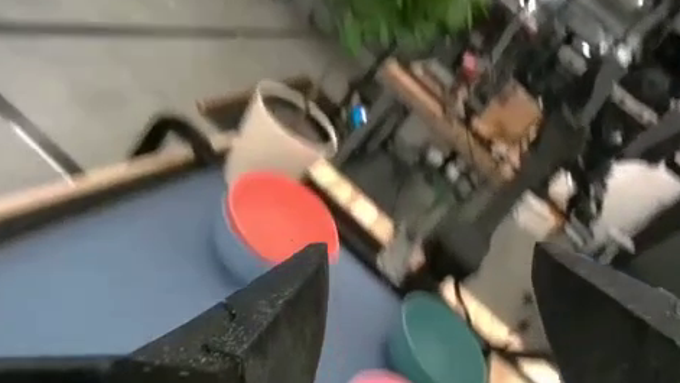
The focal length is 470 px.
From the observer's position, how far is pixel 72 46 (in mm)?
2042

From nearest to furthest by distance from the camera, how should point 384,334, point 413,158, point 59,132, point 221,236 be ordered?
point 221,236 → point 384,334 → point 59,132 → point 413,158

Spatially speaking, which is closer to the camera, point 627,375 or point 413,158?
point 627,375

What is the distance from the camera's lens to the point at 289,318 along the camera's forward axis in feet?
0.252

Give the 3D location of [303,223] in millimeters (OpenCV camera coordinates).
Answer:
(-47, 43, 653)

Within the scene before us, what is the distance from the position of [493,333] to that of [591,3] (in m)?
4.559

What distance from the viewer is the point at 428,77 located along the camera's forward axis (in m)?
2.639

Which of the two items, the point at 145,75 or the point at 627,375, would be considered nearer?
the point at 627,375

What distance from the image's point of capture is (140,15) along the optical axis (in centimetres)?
260.4

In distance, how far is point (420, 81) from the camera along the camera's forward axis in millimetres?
2516

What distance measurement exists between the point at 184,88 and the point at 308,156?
6.067 feet

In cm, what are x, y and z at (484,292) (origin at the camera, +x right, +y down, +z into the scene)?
(81.0, 56.5, 255.2)

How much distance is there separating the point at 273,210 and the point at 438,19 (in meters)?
0.328

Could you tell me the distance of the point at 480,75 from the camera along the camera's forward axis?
2.519 meters

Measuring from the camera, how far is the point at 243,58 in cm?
299.4

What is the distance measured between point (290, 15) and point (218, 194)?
3.923m

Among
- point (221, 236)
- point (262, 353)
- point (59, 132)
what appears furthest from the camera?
point (59, 132)

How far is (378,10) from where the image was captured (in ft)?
1.802

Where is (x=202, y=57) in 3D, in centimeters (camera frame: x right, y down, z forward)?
(-75.7, -75.2, 268.5)

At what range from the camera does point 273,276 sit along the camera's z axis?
87mm

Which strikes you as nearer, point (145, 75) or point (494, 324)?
point (494, 324)

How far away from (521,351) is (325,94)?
8.666 ft

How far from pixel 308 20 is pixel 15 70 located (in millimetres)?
3043
